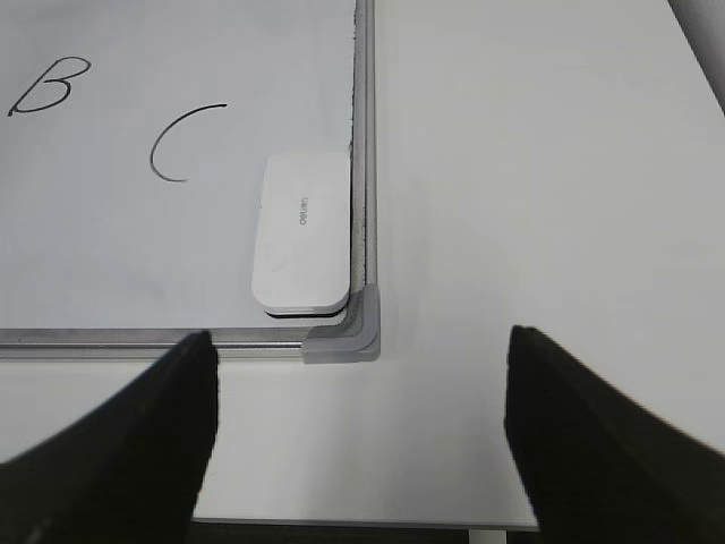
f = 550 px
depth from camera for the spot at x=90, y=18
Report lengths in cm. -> 55.6cm.
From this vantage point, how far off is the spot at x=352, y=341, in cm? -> 33.5cm.
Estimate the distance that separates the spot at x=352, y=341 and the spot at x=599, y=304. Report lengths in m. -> 0.161m.
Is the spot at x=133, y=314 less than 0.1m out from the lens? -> Nope.
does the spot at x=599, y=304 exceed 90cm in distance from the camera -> Nope.
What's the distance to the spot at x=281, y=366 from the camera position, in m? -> 0.344m.
